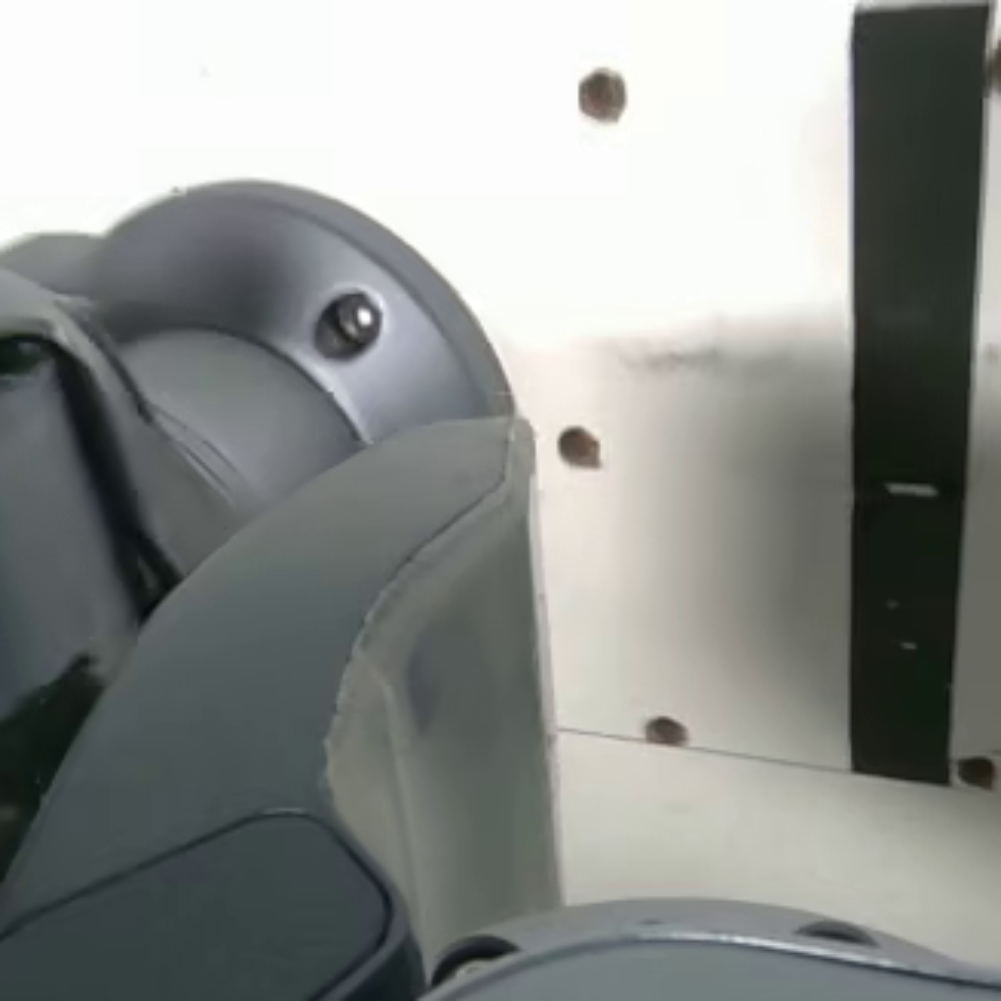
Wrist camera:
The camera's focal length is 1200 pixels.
(1) How wide should I open the fingers to get around the narrow black strip (cm)?
Solution: 2.0 cm
